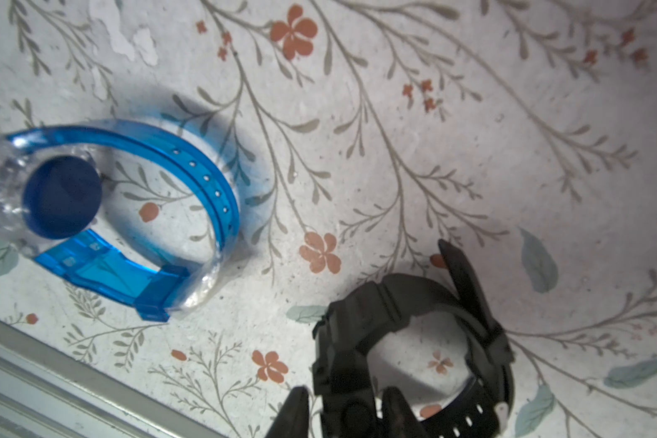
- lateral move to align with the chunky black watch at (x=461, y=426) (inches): 1.8 right
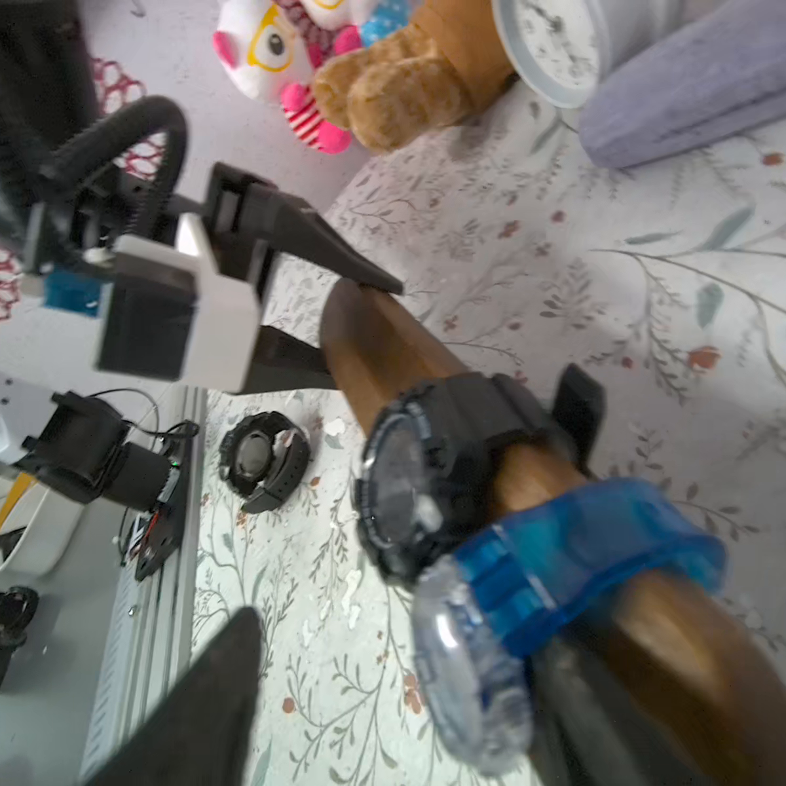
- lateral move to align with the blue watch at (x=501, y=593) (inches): 0.8 right
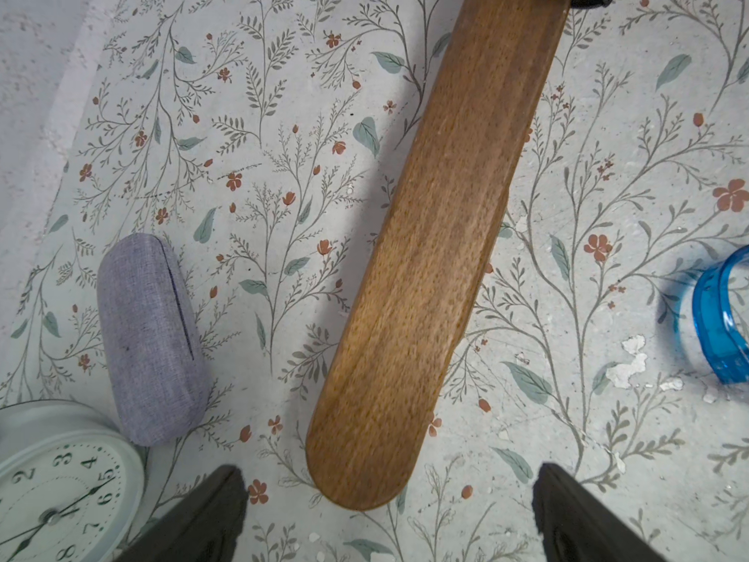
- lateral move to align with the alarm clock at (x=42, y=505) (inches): 8.1 left
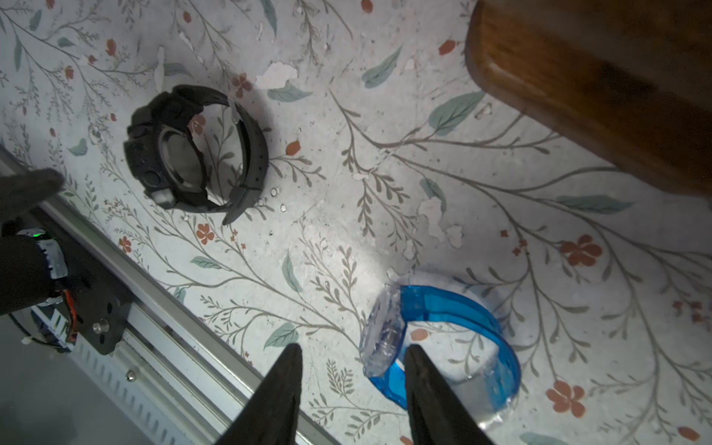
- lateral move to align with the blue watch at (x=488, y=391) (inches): 2.8 right
